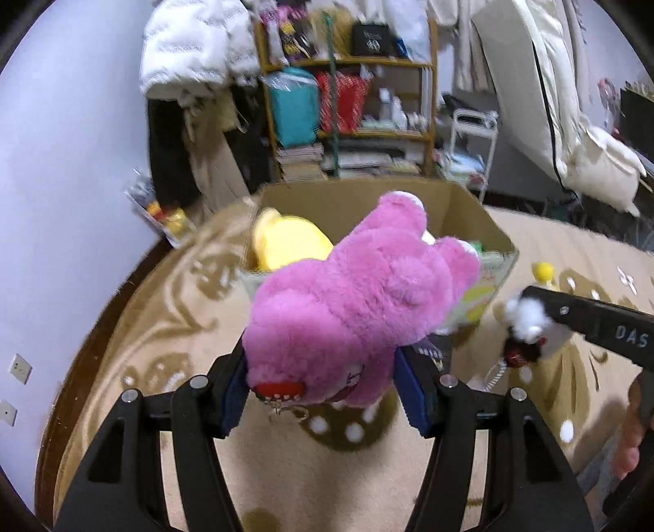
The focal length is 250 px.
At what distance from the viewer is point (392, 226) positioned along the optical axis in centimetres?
10.7

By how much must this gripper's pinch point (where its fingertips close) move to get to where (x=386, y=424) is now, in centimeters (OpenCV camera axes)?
(5.8, 10.9, 6.2)

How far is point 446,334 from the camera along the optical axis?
0.254 m

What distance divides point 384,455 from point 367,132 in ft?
3.456

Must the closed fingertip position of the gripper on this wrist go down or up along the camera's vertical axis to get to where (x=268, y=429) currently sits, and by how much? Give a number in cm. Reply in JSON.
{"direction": "down", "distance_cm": 11.3}

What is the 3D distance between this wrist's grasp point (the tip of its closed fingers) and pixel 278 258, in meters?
0.097

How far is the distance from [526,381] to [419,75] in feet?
4.226

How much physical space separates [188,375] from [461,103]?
106.7cm

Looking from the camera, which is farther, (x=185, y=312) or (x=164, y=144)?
(x=164, y=144)

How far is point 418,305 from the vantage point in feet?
0.283

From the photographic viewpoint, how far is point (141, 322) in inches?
11.95

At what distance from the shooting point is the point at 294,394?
7.8 centimetres

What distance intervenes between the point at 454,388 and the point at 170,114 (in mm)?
1064

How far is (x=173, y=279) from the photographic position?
36.8 centimetres

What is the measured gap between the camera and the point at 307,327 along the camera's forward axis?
3.32 inches

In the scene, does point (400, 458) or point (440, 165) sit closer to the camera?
point (400, 458)

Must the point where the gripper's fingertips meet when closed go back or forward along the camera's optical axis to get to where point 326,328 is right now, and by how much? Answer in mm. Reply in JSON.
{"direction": "back", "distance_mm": 46}

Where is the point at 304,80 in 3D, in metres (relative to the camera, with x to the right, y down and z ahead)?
(-0.073, -0.714, 0.769)

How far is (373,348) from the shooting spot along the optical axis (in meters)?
0.090

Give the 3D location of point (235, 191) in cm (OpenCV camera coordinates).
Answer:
(-39.0, -33.3, 103.8)

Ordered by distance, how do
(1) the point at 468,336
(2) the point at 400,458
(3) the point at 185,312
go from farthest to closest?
(3) the point at 185,312 → (1) the point at 468,336 → (2) the point at 400,458

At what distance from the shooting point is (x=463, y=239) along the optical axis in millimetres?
281

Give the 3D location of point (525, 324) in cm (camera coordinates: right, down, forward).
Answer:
(12.6, 3.6, 11.7)

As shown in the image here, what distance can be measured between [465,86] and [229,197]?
4.070 feet

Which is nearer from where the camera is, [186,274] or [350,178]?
[350,178]

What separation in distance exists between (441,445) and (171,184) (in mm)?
1067

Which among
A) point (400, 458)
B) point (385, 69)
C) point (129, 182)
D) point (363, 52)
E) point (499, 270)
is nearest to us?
point (400, 458)
